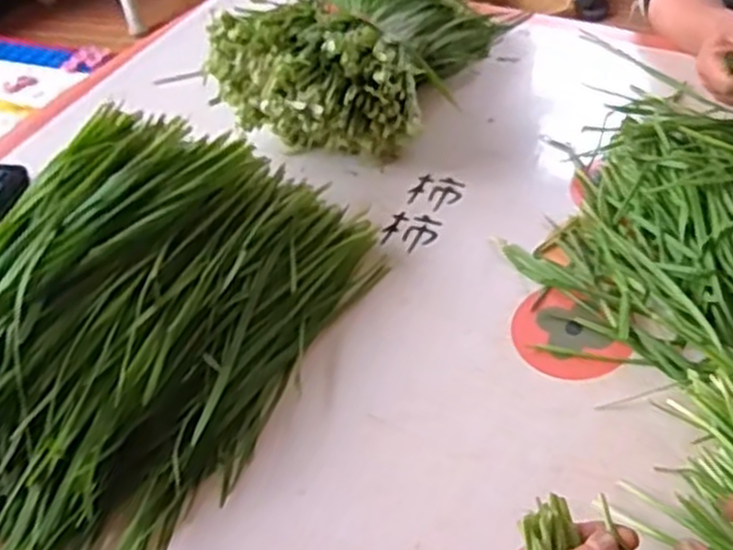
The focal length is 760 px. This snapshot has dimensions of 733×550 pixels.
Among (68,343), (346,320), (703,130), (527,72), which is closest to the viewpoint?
(68,343)

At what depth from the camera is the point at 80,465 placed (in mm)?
490

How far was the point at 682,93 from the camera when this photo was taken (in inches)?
30.79

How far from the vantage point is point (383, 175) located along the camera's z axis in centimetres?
72.7

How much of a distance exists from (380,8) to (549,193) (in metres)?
0.261

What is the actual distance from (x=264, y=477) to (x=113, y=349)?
124 mm

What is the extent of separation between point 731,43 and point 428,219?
1.090 ft

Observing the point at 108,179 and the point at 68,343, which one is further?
the point at 108,179

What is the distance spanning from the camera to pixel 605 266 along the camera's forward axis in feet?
1.959

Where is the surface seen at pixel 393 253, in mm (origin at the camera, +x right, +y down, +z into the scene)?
(26, -16, 643)

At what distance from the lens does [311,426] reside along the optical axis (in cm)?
52.7

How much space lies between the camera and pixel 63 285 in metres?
0.544

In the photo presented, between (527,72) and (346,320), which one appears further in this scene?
(527,72)

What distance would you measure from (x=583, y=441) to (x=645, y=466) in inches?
1.78

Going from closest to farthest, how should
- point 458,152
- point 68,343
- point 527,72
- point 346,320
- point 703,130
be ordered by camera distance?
point 68,343, point 346,320, point 703,130, point 458,152, point 527,72

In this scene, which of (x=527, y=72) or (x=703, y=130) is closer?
(x=703, y=130)

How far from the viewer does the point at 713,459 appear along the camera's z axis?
455 mm

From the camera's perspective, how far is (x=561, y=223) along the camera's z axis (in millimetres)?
644

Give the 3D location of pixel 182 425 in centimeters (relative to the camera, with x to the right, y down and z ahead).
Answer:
(-11.4, 9.9, 51.5)

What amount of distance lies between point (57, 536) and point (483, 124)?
510 mm

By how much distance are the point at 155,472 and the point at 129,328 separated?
0.313ft

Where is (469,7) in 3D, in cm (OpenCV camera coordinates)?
(13.1, -31.9, 94.5)

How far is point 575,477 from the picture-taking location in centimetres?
46.9
